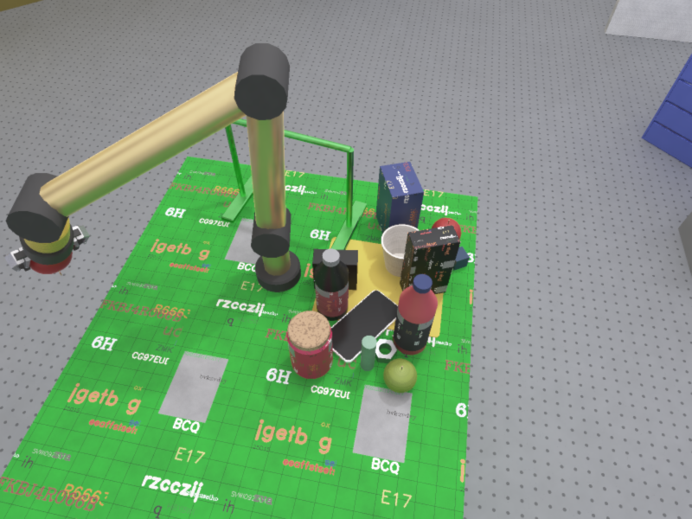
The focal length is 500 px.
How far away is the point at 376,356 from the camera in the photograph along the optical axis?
928 mm

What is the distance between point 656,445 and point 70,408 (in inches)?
62.61

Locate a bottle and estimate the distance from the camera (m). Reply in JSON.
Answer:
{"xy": [414, 316], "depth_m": 0.833}

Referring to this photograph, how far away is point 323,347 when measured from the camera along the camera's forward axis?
835mm

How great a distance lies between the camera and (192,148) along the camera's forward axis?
7.616 feet

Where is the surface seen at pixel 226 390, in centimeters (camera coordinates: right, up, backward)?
(-21.6, -23.7, -89.8)

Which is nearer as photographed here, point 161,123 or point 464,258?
point 161,123

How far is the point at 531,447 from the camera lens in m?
1.502

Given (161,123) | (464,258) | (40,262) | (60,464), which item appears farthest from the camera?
(464,258)

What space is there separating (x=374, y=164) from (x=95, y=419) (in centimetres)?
166.6

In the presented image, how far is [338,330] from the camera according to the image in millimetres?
962

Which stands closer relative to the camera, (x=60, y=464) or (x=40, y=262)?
(x=60, y=464)

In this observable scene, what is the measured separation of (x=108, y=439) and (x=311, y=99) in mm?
2061

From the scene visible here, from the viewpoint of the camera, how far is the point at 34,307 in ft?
5.872

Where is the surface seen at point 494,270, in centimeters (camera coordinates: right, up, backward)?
(56.8, -4.1, -190.4)

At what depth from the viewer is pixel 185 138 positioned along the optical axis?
692 millimetres

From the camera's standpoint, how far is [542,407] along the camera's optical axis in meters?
1.577

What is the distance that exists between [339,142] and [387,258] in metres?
1.460

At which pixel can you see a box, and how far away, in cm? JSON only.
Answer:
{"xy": [430, 257], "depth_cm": 91.5}
